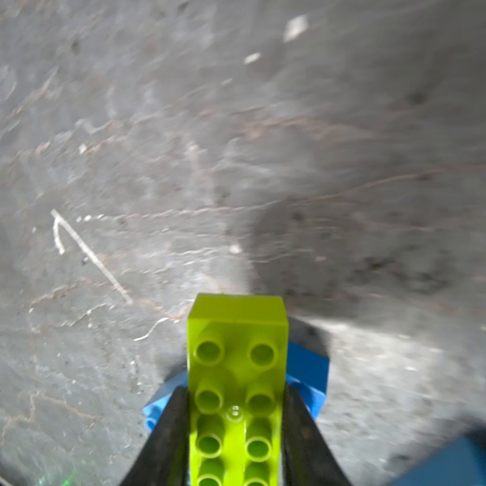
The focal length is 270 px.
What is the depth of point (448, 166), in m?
0.086
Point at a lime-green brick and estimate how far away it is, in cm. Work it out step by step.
Location: (236, 326)
Edges: (189, 390), (284, 390)
Size in the image = 284 - 189 = 95 px
Real size ≈ 3.0 cm
Distance from the camera = focal length · real size / size in the image = 270 · 3.0 / 95 = 8.5 cm
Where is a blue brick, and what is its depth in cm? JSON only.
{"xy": [461, 464], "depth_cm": 10.2}
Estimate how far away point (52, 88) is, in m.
0.136
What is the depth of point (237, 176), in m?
0.113
